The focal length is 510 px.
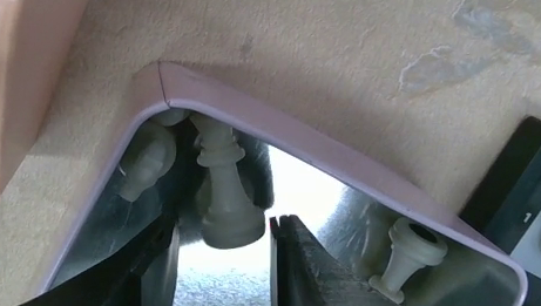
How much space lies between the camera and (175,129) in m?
0.14

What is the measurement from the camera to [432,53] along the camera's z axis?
16.3 cm

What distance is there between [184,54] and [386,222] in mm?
88

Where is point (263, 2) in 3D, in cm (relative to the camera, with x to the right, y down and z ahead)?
(-0.2, -4.4, 14.6)

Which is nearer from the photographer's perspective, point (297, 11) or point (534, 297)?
point (297, 11)

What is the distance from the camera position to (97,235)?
0.15 meters

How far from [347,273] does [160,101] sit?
49 millimetres

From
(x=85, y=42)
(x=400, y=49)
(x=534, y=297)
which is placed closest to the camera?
(x=85, y=42)

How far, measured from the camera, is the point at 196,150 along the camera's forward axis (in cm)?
14.8

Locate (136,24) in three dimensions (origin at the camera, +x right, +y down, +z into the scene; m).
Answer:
(-0.037, -0.036, 0.139)

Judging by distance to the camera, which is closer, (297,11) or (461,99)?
(297,11)

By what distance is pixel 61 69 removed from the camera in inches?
5.42

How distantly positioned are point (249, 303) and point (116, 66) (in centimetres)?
9.0

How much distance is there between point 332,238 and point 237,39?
7.4cm

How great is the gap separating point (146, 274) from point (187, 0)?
0.08 meters

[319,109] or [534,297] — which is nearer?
[319,109]

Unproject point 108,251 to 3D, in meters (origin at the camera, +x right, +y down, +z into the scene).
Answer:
(-0.050, 0.030, 0.154)

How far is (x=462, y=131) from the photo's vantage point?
176 millimetres

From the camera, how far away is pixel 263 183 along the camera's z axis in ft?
0.53

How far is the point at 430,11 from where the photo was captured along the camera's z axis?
0.16 metres

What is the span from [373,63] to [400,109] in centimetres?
1.9

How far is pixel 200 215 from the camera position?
0.506 ft

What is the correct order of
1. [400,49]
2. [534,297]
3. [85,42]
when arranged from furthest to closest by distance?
[534,297] → [400,49] → [85,42]
